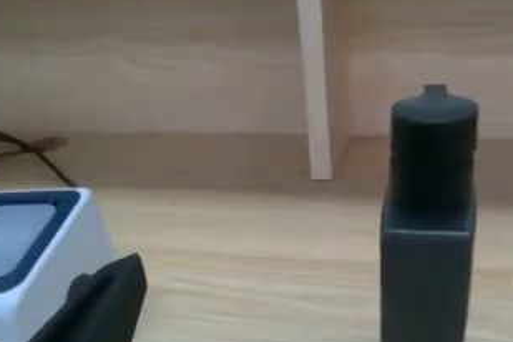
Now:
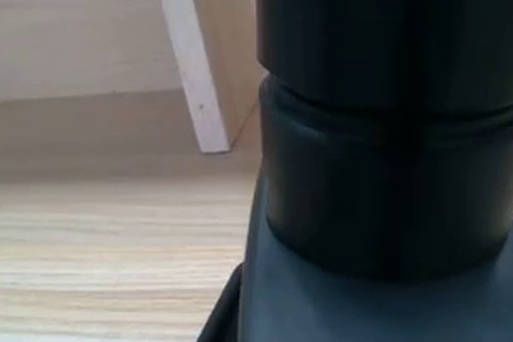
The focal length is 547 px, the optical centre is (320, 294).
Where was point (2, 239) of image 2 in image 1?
[183, 223]
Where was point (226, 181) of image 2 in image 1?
[330, 199]
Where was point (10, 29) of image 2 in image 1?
[174, 83]
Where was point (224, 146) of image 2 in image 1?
[329, 176]
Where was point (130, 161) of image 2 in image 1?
[261, 181]
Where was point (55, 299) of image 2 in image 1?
[229, 258]
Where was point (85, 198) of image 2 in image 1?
[234, 202]
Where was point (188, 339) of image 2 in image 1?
[317, 283]
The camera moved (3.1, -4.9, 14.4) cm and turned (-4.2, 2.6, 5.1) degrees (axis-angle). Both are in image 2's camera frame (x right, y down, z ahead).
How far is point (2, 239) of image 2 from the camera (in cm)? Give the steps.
In image 1: (183, 223)
Lens distortion: small
Corrected for the turn = (183, 223) rotated by (4.2, -2.6, -5.1) degrees = (147, 195)
Disparity in x = 147 - 2 = 145 px
Pixels from centre = 147 - 320 = -173 px
Depth = (focal length * move right - pixels from centre * move ahead) / disparity = (547 * 3.1 - (-173) * 14.4) / 145 = (1695.7 - (-2491.2)) / 145 = 4186.9 / 145 = 28.9 cm
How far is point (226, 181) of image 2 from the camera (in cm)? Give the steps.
In image 1: (330, 199)
Lens distortion: small
Corrected for the turn = (330, 199) rotated by (4.2, -2.6, -5.1) degrees = (295, 158)
Disparity in x = 295 - 226 = 69 px
Pixels from centre = 295 - 320 = -25 px
Depth = (focal length * move right - pixels from centre * move ahead) / disparity = (547 * 3.1 - (-25) * 14.4) / 69 = (1695.7 - (-360)) / 69 = 2055.7 / 69 = 29.8 cm
